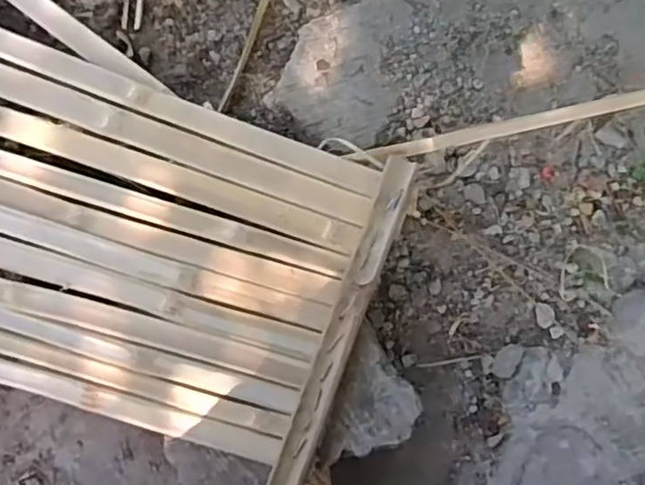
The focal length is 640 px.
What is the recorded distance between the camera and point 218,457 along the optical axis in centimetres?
67.3

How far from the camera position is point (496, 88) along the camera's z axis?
781 mm

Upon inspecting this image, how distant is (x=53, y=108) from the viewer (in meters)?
0.696

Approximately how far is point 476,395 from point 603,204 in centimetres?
27.8

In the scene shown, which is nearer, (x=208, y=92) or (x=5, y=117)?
(x=5, y=117)

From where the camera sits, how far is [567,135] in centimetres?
77.5

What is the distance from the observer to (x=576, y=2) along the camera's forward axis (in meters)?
0.810

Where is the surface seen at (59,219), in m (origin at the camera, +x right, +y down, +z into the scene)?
(-0.273, -0.024, 0.678)

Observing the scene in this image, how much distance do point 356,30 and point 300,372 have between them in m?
0.416

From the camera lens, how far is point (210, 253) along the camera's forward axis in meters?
0.679

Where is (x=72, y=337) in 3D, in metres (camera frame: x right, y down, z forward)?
(-0.256, 0.097, 0.667)

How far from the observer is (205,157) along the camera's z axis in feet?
2.274

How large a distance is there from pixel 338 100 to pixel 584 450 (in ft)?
1.601

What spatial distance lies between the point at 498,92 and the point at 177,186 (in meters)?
0.403

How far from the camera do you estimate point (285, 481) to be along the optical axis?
643 mm

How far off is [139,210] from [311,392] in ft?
0.859

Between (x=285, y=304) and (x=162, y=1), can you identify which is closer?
(x=285, y=304)

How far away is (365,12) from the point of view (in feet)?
2.590

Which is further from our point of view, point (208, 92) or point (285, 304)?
point (208, 92)

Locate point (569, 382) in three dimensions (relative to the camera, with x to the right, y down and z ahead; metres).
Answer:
(0.282, 0.160, 0.722)

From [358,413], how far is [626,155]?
453 millimetres
